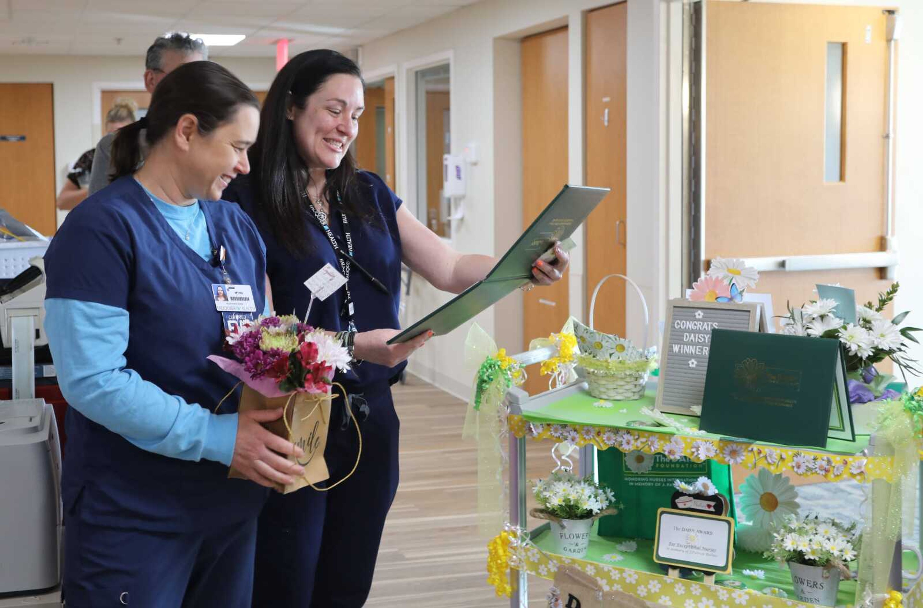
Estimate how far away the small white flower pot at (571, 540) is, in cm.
230.3
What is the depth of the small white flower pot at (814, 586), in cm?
204.1
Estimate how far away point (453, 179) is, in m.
6.539
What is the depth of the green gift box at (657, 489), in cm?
241.4
